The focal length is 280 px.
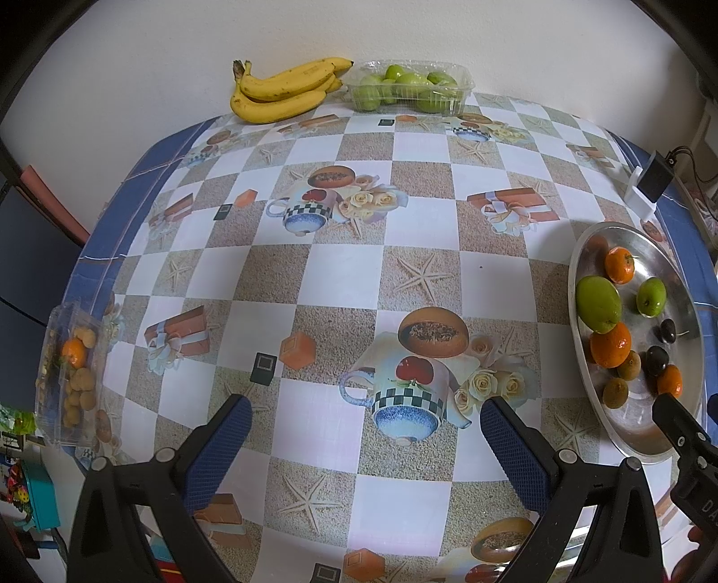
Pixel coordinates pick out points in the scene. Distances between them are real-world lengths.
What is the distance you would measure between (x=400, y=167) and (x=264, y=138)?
231 mm

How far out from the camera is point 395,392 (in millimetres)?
190

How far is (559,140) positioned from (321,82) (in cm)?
39.1

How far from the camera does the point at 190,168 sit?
347mm

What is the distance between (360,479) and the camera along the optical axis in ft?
0.56

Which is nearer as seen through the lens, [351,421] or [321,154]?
[351,421]

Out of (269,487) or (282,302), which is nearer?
(269,487)

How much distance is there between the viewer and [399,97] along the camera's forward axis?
30.9 centimetres

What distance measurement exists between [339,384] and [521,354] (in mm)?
142

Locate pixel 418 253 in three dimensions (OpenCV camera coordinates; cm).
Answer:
(4.7, -5.4, 23.1)

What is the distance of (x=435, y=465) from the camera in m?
0.17

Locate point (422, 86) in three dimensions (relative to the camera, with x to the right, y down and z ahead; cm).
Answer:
(8.2, -32.2, 28.2)

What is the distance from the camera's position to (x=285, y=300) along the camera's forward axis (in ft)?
0.75

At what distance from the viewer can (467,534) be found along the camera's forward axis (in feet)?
0.47

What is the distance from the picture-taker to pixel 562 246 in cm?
21.7

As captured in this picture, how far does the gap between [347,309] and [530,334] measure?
0.494ft

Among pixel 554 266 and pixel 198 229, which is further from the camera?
pixel 198 229
